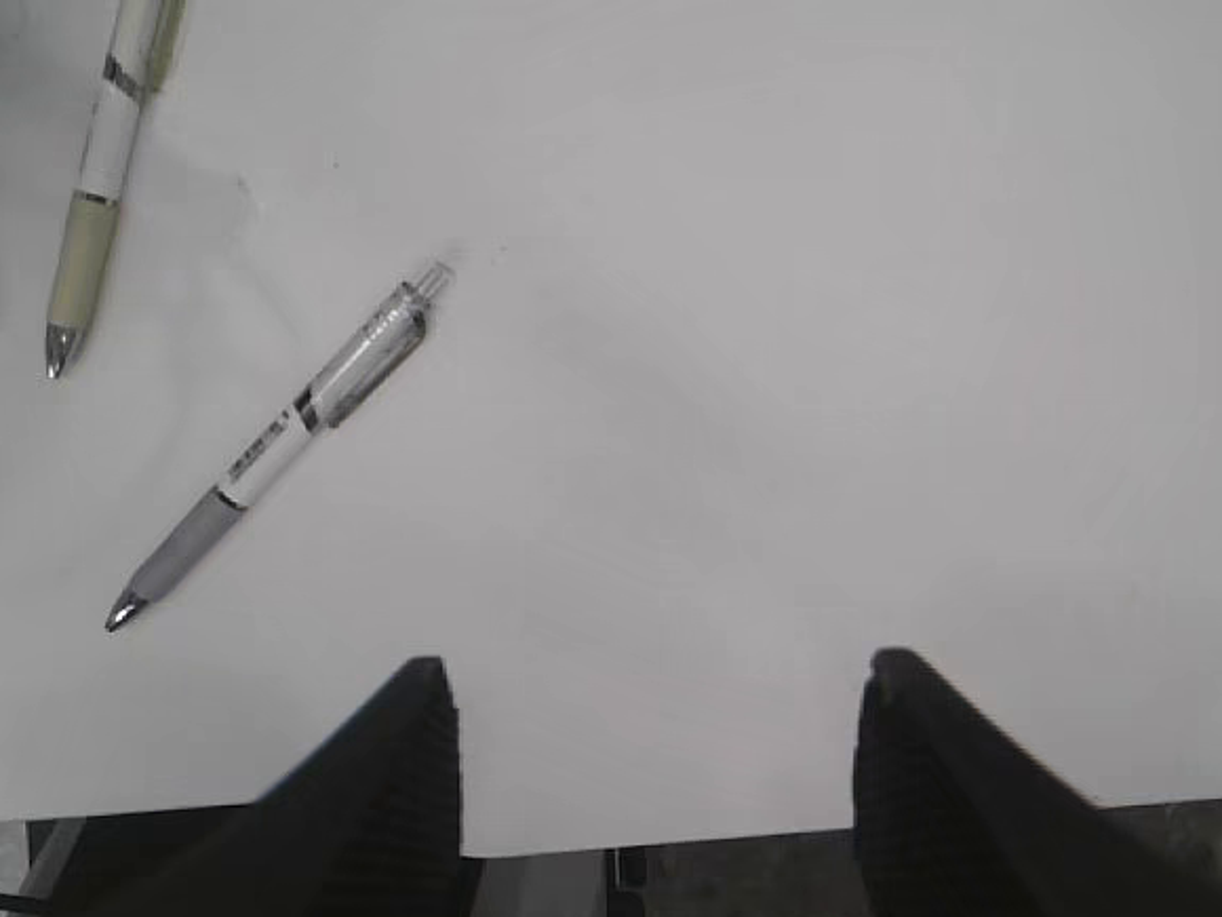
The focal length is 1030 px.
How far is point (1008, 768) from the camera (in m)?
0.090
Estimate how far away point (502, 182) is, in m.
0.318
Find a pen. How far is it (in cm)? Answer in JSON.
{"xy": [390, 336], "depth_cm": 31.2}
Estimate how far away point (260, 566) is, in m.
0.325
